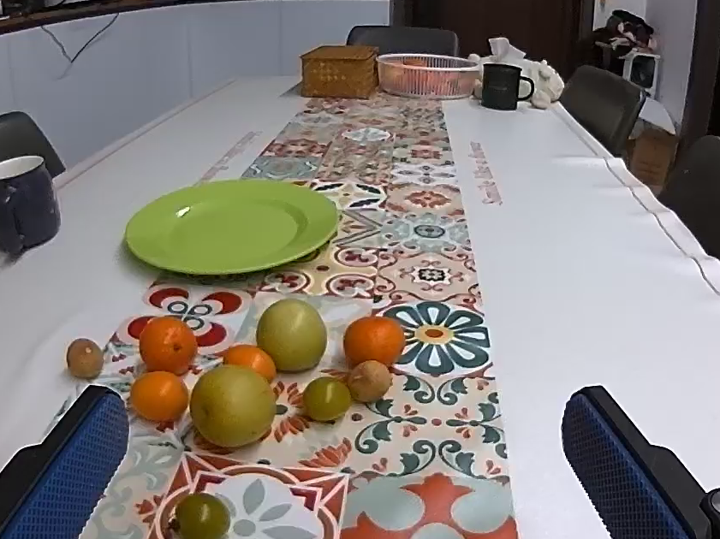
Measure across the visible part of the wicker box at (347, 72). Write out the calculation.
Actual size ≈ 17.1 cm
Edges: (301, 72), (377, 72)
Apparent size = 377 - 301 = 76 px
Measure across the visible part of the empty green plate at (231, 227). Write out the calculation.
Actual size ≈ 21.8 cm
Edges: (124, 237), (339, 218)
Apparent size = √((339 - 124)² + (237 - 218)²) = 216 px
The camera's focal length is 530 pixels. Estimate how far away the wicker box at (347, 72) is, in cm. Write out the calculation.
Depth = focal length · actual size / apparent size = 530 · 17.1 / 76 = 119.2 cm
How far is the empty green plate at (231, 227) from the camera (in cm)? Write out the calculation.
Depth = focal length · actual size / apparent size = 530 · 21.8 / 216 = 53.5 cm
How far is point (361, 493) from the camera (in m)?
0.261
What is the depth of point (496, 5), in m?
2.396
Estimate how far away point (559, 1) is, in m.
2.335
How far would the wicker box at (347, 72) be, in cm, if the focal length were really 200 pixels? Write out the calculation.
Depth = focal length · actual size / apparent size = 200 · 17.1 / 76 = 45.0 cm
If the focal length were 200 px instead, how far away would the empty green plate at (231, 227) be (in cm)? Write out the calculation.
Depth = focal length · actual size / apparent size = 200 · 21.8 / 216 = 20.2 cm
